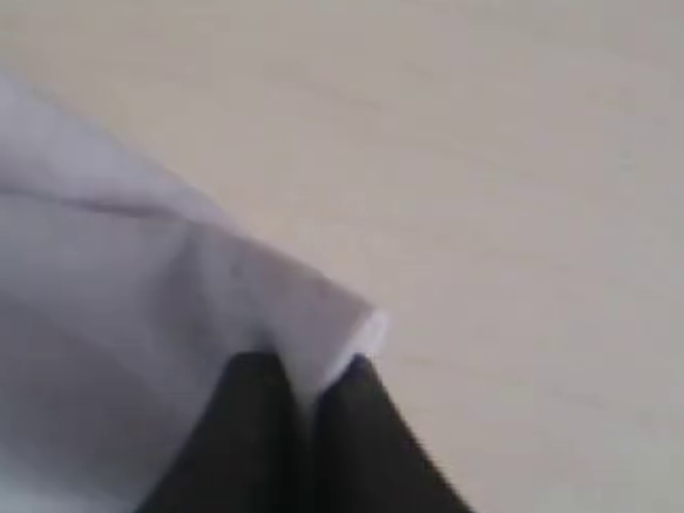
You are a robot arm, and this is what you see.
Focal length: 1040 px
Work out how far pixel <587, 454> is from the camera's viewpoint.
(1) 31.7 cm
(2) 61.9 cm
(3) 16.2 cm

3

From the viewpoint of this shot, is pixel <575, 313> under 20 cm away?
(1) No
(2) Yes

2

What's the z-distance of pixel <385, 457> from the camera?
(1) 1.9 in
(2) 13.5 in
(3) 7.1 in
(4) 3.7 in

4

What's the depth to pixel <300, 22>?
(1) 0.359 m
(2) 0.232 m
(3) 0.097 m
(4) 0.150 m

4

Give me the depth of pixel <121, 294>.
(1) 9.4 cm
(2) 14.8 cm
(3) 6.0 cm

2

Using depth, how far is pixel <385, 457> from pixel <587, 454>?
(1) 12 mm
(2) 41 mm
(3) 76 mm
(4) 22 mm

3

